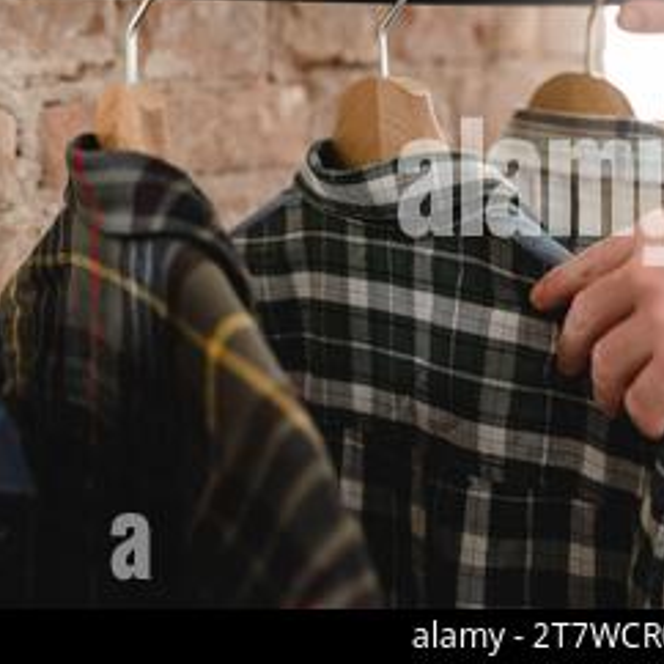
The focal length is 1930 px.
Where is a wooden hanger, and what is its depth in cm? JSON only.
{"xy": [133, 97], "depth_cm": 87.9}
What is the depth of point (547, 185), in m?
1.156
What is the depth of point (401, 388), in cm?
102.7
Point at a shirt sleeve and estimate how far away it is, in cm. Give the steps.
Position in the image: (264, 473)
Edge pixels: (198, 264), (305, 607)
Size in the image = √((305 − 198)² + (607 − 264)²) = 359 px
Physical size ≈ 14.1 cm
Depth = focal length × physical size ÷ size in the image = 1930 × 14.1 ÷ 359 = 75.8 cm
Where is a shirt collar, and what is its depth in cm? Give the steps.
Position in the image: (144, 201)
Edge pixels: (67, 157), (245, 275)
Size in the image = √((245 − 67)² + (275 − 157)²) = 214 px
Physical size ≈ 9.2 cm
Depth = focal length × physical size ÷ size in the image = 1930 × 9.2 ÷ 214 = 83.0 cm
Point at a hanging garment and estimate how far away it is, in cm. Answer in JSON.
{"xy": [478, 407], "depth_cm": 100.7}
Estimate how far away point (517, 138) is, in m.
1.171
